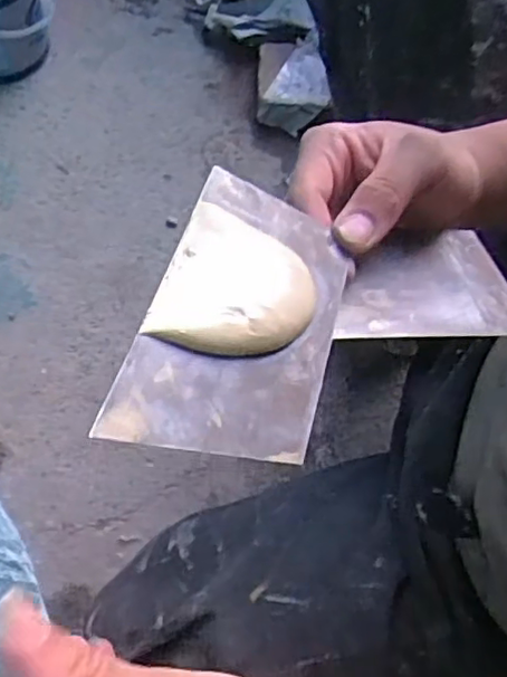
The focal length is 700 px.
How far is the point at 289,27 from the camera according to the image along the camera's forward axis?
3.598ft

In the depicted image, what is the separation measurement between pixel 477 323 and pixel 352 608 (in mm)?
319

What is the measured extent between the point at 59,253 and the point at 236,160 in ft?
1.015

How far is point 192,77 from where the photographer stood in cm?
111.9

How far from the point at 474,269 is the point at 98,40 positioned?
0.959m

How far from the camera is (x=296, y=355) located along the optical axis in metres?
0.278

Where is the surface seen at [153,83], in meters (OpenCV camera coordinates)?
(-0.161, -0.411, 1.110)

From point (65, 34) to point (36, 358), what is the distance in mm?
553

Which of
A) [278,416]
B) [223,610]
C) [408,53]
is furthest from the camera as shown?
[223,610]

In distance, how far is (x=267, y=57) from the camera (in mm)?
1105

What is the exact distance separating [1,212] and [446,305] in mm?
831

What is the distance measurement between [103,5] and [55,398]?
0.683 metres

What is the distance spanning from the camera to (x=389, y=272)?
346 millimetres

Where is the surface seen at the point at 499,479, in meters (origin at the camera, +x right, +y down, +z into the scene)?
(0.158, 0.091, 0.455)

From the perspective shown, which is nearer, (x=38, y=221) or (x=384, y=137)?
(x=384, y=137)

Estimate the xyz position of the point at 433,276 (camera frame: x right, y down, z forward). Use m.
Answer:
(0.092, -0.032, 0.357)

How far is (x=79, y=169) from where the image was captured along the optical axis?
1.043 m

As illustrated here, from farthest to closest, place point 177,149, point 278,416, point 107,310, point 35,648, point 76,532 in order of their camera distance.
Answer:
point 177,149
point 107,310
point 76,532
point 278,416
point 35,648

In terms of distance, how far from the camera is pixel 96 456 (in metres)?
0.898

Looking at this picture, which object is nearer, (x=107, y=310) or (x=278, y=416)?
(x=278, y=416)

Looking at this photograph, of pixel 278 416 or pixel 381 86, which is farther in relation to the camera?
pixel 381 86

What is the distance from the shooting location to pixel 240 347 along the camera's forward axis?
0.869ft

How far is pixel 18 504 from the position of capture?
858 mm
